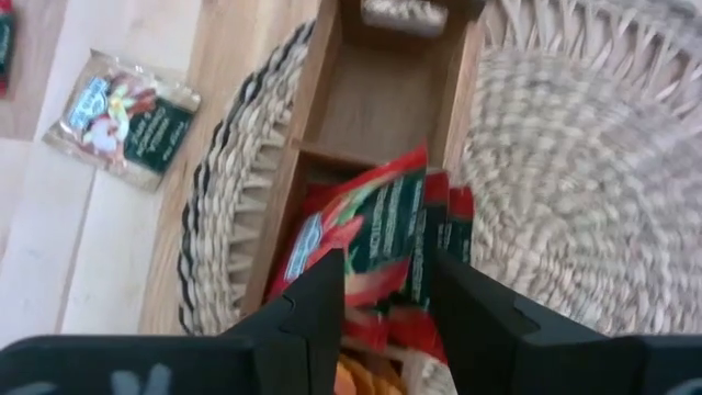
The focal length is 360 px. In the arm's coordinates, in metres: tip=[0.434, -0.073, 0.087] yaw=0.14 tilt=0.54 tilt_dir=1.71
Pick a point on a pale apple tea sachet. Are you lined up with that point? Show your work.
Pale apple tea sachet: at (121, 127)
Going straight down, the gripper lands at: (382, 260)
Error right in the image ≈ -0.149 m
Error up in the image ≈ 0.078 m
Image right, in the arm's axes = (cos(yaw), sin(yaw)) = (cos(0.14), sin(0.14)) = (0.990, 0.140)
Image up, in the arm's axes = (-sin(yaw), cos(yaw)) = (-0.140, 0.990)
Move = error right × image right + error up × image up = -0.149 × (0.990, 0.140) + 0.078 × (-0.140, 0.990) = (-0.158, 0.056) m
Target = tip + move = (0.434, -0.073) + (-0.158, 0.056) = (0.276, -0.017) m
Distance to move = √((-0.158)² + 0.056²) = 0.168 m
Lined up (within 0.02 m)? 0.168 ≥ 0.02, so no
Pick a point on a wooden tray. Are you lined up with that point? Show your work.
Wooden tray: at (381, 103)
Going straight down, the gripper lands at: (382, 260)
Error right in the image ≈ 0.006 m
Error up in the image ≈ 0.090 m
Image right, in the arm's axes = (cos(yaw), sin(yaw)) = (cos(0.14), sin(0.14)) = (0.990, 0.140)
Image up, in the arm's axes = (-sin(yaw), cos(yaw)) = (-0.140, 0.990)
Move = error right × image right + error up × image up = 0.006 × (0.990, 0.140) + 0.090 × (-0.140, 0.990) = (-0.007, 0.090) m
Target = tip + move = (0.434, -0.073) + (-0.007, 0.090) = (0.427, 0.017) m
Distance to move = √((-0.007)² + 0.090²) = 0.090 m
Lined up (within 0.02 m)? 0.090 ≥ 0.02, so no
